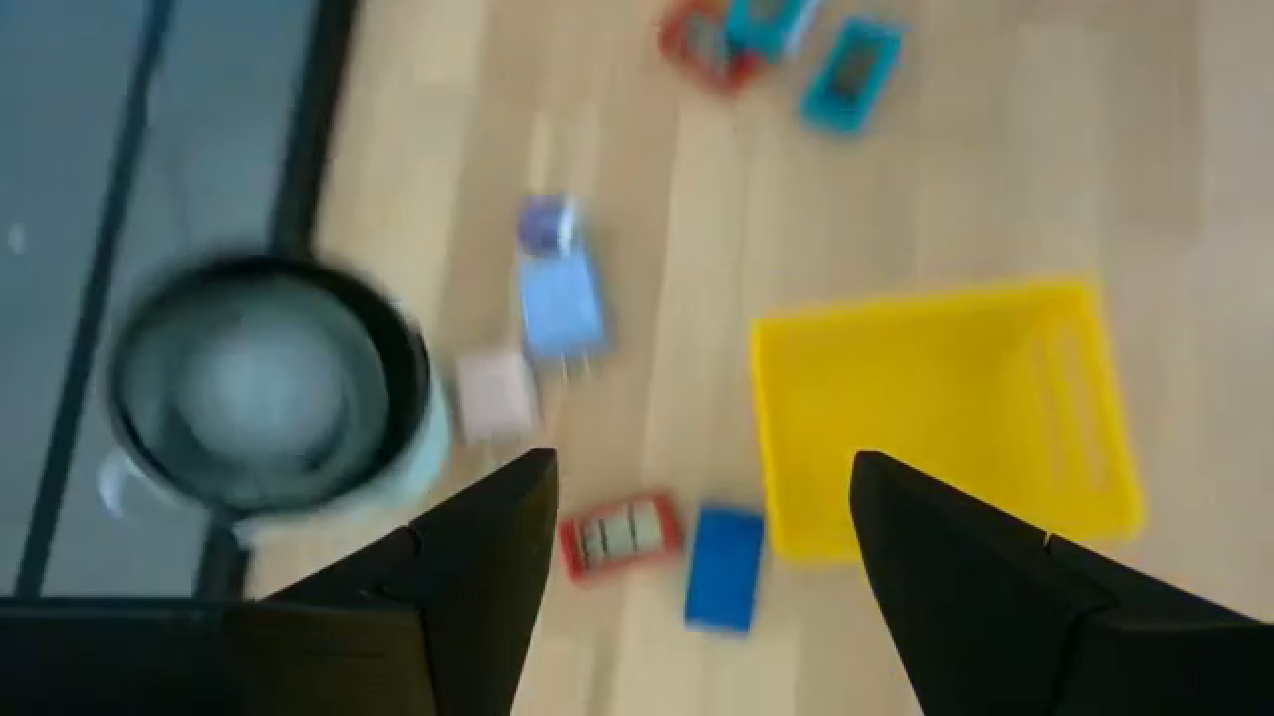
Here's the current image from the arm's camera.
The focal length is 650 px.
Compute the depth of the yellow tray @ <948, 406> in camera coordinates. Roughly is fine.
roughly 13 in
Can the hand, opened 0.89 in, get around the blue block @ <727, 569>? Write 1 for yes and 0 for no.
0
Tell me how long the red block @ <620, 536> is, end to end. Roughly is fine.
roughly 3 in
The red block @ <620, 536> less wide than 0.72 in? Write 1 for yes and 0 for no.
0
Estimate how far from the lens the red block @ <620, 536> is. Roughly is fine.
roughly 14 in
